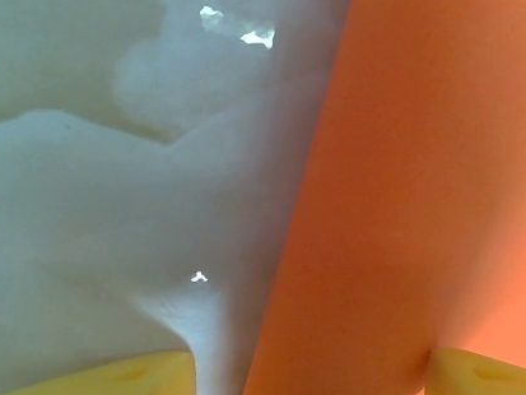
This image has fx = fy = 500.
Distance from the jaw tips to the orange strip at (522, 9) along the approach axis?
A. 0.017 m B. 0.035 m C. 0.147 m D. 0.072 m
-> A
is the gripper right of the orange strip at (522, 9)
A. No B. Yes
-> A
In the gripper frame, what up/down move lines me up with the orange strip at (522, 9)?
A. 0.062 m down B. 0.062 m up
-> B
